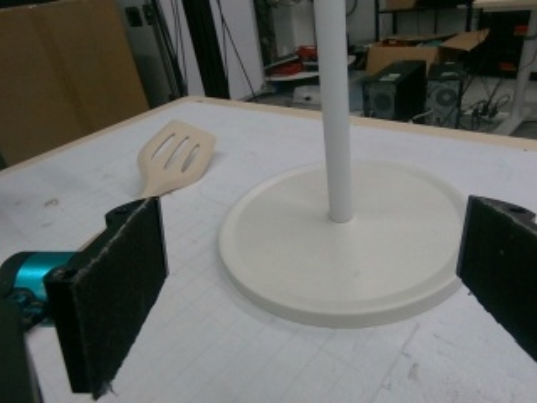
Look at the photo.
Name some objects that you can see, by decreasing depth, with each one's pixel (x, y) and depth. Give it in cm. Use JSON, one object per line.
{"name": "brown cardboard panel", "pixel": [378, 57], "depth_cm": 260.8}
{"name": "cardboard box", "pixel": [393, 49], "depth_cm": 249.0}
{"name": "brown cardboard panel", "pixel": [465, 41], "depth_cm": 235.5}
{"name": "black computer tower", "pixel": [396, 93], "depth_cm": 163.9}
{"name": "black computer tower", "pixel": [445, 83], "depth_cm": 161.5}
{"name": "wooden slotted spatula", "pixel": [180, 153], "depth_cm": 44.0}
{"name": "white round base stand", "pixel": [396, 259], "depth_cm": 25.3}

